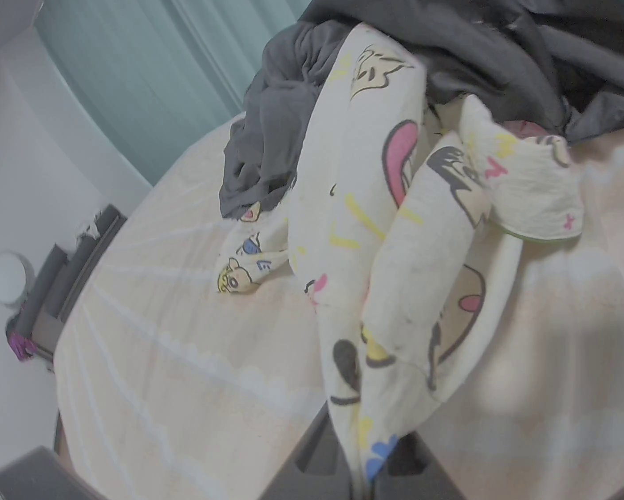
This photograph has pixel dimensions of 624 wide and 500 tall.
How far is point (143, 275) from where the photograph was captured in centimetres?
36.4

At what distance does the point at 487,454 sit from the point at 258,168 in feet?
0.85

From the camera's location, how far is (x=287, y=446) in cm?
9.7

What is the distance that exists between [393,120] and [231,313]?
6.81 inches

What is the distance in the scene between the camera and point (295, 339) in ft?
0.44

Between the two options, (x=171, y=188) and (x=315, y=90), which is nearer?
(x=315, y=90)

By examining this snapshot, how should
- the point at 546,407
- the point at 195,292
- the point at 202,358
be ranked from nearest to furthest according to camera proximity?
1. the point at 546,407
2. the point at 202,358
3. the point at 195,292

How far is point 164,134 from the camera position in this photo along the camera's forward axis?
5.815 ft

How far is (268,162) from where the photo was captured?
19.1cm

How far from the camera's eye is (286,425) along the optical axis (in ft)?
0.34

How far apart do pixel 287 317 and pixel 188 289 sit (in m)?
0.16

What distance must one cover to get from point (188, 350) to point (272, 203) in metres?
0.16

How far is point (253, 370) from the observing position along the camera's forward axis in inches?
5.40

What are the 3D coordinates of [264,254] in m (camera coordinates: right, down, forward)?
(-0.033, 0.003, 0.159)

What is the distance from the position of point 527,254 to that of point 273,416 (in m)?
0.16

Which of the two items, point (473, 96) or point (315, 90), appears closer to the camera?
point (473, 96)

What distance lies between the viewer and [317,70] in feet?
0.51

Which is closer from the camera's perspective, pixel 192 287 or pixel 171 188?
pixel 192 287

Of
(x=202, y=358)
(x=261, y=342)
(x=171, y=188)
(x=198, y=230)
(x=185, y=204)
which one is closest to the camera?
(x=261, y=342)

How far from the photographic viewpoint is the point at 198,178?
22.68 inches

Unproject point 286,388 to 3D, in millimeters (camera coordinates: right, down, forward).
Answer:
(-16, 77, 117)

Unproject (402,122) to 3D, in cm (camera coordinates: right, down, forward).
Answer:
(3.3, -5.0, 7.8)

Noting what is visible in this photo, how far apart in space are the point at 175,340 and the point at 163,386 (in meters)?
0.05
